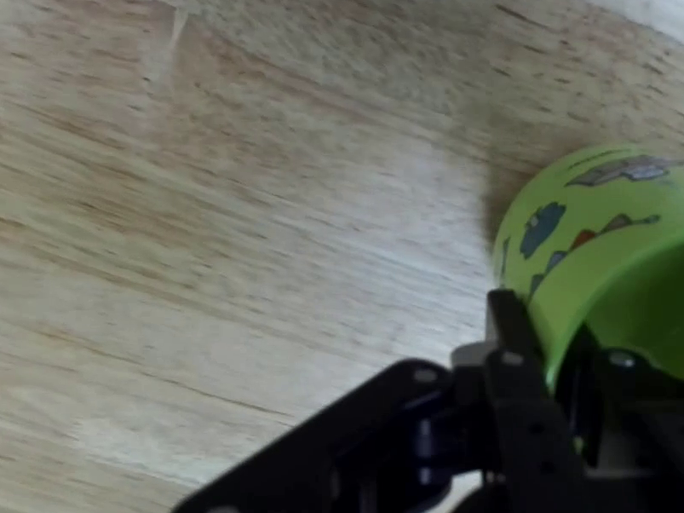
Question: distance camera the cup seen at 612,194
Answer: 15.4 cm

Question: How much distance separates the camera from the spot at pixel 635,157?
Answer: 18.2 cm

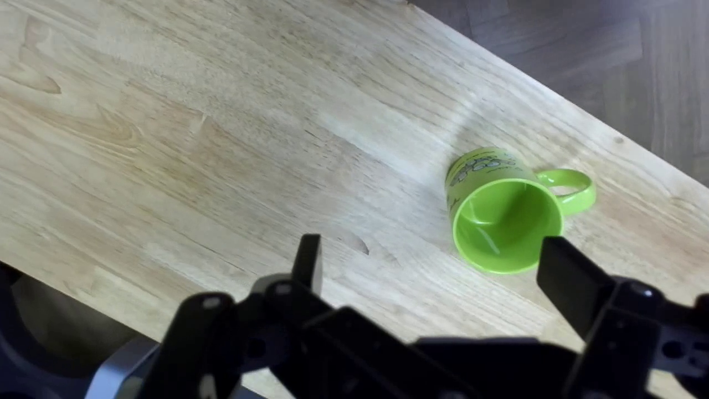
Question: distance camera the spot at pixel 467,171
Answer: 35.7 cm

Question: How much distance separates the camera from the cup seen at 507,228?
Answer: 39.8 cm

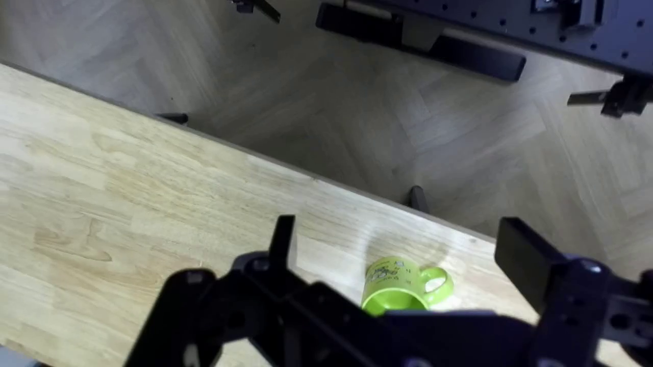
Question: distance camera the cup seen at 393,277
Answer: 46.5 cm

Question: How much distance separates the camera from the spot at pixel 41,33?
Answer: 134.8 cm

